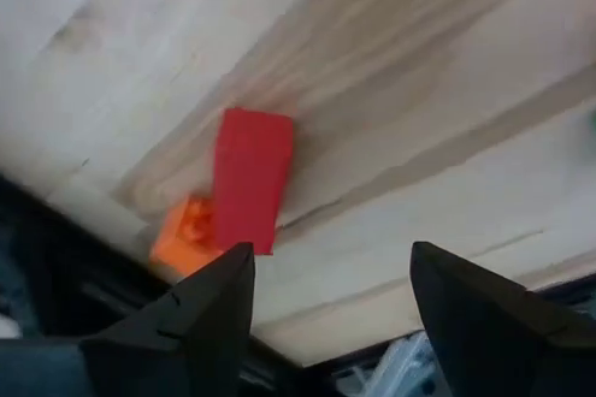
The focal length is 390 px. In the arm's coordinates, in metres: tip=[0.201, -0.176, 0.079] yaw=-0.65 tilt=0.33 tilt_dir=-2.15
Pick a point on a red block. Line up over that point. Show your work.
Red block: at (251, 179)
Going straight down, the gripper lands at: (314, 114)
Offset right in the image ≈ -0.029 m
Offset up in the image ≈ -0.015 m
Image right, in the arm's axes = (cos(yaw), sin(yaw)) = (cos(-0.65), sin(-0.65)) = (0.796, -0.605)
Image up, in the arm's axes = (-sin(yaw), cos(yaw)) = (0.605, 0.796)
Move = offset right × image right + offset up × image up = -0.029 × (0.796, -0.605) + (-0.015) × (0.605, 0.796) = (-0.032, 0.006) m
Target = tip + move = (0.201, -0.176) + (-0.032, 0.006) = (0.169, -0.170) m
Distance to move = √((-0.032)² + 0.006²) = 0.033 m
Lined up already (within 0.02 m)? 0.033 ≥ 0.02, so no
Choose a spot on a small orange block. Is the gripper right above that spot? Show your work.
Small orange block: at (187, 233)
Going straight down, the gripper lands at: (314, 114)
Offset right in the image ≈ -0.062 m
Offset up in the image ≈ -0.051 m
Image right, in the arm's axes = (cos(yaw), sin(yaw)) = (cos(-0.65), sin(-0.65)) = (0.796, -0.605)
Image up, in the arm's axes = (-sin(yaw), cos(yaw)) = (0.605, 0.796)
Move = offset right × image right + offset up × image up = -0.062 × (0.796, -0.605) + (-0.051) × (0.605, 0.796) = (-0.080, -0.003) m
Target = tip + move = (0.201, -0.176) + (-0.080, -0.003) = (0.121, -0.179) m
Distance to move = √((-0.080)² + (-0.003)²) = 0.080 m
Lined up (within 0.02 m)? 0.080 ≥ 0.02, so no
